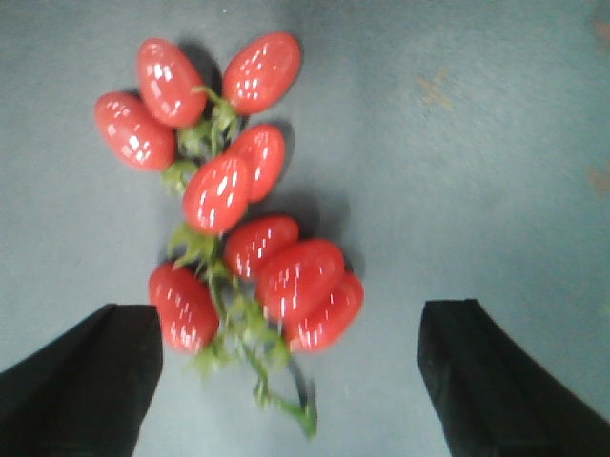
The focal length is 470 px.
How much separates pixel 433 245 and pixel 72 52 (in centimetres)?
16.2

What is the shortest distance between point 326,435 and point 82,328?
0.532 ft

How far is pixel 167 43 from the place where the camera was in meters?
0.16

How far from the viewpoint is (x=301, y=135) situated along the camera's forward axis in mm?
186

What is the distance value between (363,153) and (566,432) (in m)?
0.13

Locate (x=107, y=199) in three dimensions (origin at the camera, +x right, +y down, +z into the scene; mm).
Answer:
(-76, -4, 193)

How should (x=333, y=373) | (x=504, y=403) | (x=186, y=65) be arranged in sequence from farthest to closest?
(x=333, y=373)
(x=186, y=65)
(x=504, y=403)

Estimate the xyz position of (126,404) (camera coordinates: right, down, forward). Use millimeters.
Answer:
(-31, 36, 87)

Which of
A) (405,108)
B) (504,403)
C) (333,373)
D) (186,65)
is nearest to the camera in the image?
(504,403)

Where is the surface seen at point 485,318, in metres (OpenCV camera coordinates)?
(0.041, 0.023, 0.100)

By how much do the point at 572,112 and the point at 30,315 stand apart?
0.24m

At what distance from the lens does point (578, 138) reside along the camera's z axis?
18.8 centimetres

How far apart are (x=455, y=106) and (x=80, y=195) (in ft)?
0.51

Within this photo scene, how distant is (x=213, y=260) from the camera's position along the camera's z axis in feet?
0.58

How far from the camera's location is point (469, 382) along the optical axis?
8.3 cm

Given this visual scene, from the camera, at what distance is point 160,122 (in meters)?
0.17

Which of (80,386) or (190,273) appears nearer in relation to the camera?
(80,386)

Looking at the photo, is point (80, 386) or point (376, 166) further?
point (376, 166)

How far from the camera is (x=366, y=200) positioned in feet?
0.64

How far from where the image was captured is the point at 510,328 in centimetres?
20.9

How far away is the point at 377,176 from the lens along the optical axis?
0.627 ft

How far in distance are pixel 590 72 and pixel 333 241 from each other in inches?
4.69

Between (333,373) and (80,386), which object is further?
(333,373)
